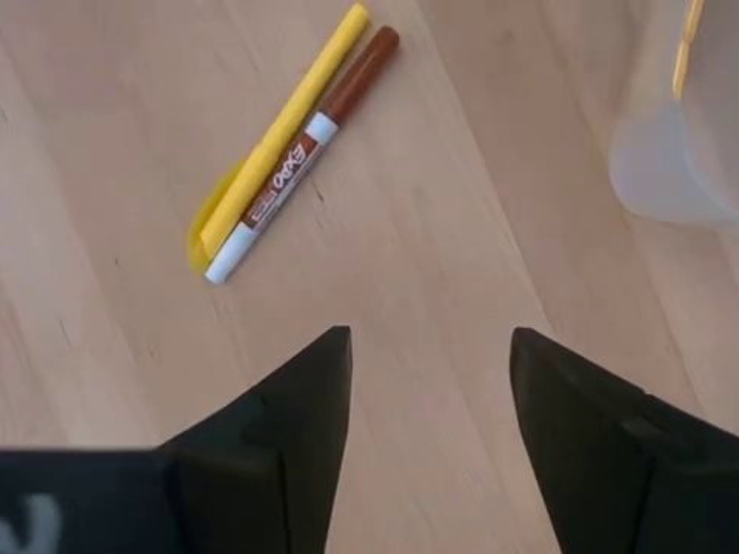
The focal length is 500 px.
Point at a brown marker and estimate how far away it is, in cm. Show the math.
Pixel: (302, 153)
Edges: (208, 278), (394, 31)
Apparent size = sqrt((394 - 208)^2 + (278 - 31)^2) = 309 px
True size ≈ 13.7 cm
Depth = focal length * true size / apparent size = 500 * 13.7 / 309 = 22.2 cm
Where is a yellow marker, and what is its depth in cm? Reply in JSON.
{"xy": [213, 223], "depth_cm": 22.2}
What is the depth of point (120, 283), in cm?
23.5
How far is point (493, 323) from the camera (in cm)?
22.3
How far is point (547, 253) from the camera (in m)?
0.220
